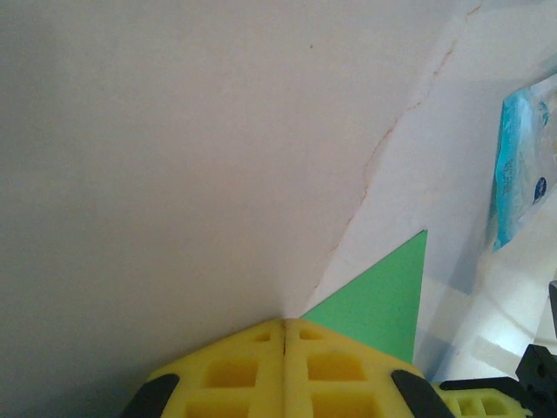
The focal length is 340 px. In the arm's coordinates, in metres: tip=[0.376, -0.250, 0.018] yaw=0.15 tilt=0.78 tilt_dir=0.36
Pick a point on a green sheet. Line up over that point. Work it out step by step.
Green sheet: at (374, 309)
Going straight down, the gripper lands at: (282, 334)
Offset right in the image ≈ 0.049 m
Offset up in the image ≈ -0.016 m, ignoring height (the point only appears above the landing spot because of the viewpoint)
Image right, in the arm's axes = (cos(yaw), sin(yaw)) = (cos(0.15), sin(0.15)) = (0.989, 0.149)
Image up, in the arm's axes = (-sin(yaw), cos(yaw)) = (-0.149, 0.989)
Move = offset right * image right + offset up * image up = 0.049 * (0.989, 0.149) + (-0.016) * (-0.149, 0.989) = (0.051, -0.009) m
Goal = tip + move = (0.376, -0.250) + (0.051, -0.009) = (0.427, -0.259) m
Distance to move = sqrt(0.051^2 + (-0.009)^2) = 0.052 m
Lined up already (within 0.02 m)? 0.052 >= 0.02, so no
